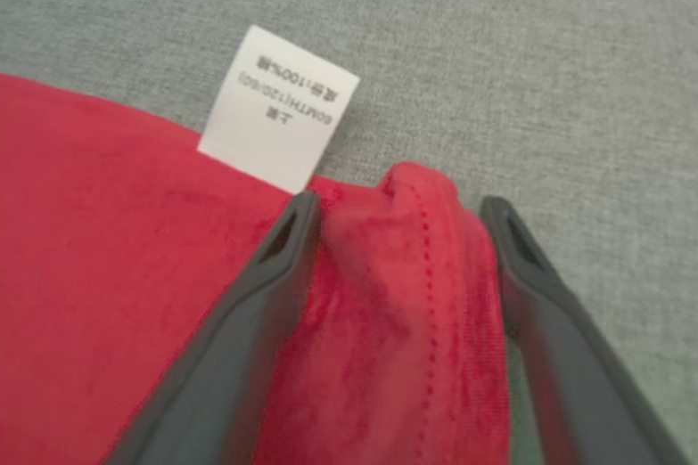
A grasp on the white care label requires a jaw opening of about 2.7 centimeters.
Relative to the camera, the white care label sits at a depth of 9.5 centimeters.
